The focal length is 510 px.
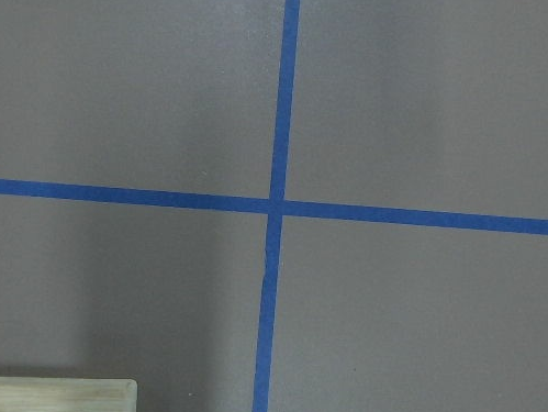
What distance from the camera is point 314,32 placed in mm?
345

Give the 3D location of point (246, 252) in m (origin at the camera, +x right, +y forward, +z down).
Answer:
(-0.019, 0.341, 0.031)

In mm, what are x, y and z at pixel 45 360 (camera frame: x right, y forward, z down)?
(-153, 338, 103)

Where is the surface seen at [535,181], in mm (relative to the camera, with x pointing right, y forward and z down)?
(177, 344, -16)

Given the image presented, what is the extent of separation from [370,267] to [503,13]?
19.6cm

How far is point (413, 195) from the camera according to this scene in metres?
0.343

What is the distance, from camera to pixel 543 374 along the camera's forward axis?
0.342 m

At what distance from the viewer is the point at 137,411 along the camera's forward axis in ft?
1.109

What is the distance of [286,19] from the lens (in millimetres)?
345

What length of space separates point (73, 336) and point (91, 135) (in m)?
0.136

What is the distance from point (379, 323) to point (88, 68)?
262 mm

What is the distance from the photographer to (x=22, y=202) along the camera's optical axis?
34.1 centimetres

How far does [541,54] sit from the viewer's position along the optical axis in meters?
0.346

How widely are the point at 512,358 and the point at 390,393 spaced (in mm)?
85

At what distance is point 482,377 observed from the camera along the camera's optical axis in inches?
13.44

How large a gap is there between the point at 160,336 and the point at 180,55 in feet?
0.626

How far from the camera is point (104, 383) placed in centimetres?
32.2

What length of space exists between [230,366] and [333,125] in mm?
176
